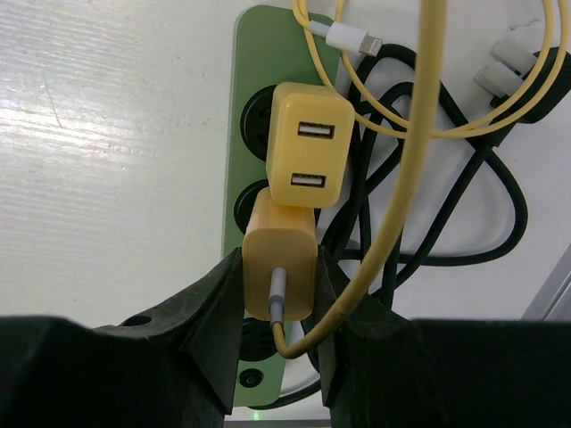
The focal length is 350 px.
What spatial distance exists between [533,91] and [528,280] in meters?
0.18

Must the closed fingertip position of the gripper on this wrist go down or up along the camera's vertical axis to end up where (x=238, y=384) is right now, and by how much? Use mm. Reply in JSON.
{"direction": "down", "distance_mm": 26}

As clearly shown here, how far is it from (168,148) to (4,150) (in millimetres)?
79

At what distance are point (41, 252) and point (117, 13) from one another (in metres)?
0.14

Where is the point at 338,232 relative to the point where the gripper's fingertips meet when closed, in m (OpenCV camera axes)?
(0.031, -0.007, 0.050)

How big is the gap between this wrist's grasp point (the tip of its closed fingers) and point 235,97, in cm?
7.2

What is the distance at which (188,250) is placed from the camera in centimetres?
21.7

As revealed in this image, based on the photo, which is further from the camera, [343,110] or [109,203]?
[109,203]

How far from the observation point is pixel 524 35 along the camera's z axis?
7.55 inches

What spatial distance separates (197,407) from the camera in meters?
0.06

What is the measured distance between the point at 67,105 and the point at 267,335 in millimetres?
167

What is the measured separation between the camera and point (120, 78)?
16.8cm

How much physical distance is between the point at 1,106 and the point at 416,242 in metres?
0.25

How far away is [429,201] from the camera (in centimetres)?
23.1

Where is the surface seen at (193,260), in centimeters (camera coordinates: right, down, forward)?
(-6.3, 3.1, 22.1)

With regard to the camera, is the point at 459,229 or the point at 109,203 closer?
the point at 109,203

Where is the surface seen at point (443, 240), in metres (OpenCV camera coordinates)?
(0.108, 0.020, 0.249)

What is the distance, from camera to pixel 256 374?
0.24m

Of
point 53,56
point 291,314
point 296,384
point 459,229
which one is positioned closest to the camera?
point 291,314

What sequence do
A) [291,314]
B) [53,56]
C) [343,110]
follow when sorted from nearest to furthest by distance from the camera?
1. [343,110]
2. [291,314]
3. [53,56]

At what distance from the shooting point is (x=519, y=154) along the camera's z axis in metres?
0.23

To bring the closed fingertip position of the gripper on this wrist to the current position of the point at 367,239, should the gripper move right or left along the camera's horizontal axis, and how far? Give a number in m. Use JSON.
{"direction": "right", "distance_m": 0.053}

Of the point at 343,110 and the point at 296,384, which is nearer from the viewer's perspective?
the point at 343,110

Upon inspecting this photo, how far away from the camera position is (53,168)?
182mm

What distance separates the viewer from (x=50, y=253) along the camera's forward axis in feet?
0.67

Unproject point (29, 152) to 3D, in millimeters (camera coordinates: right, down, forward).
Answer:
(-134, -31, 176)

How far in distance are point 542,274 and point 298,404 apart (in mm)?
233
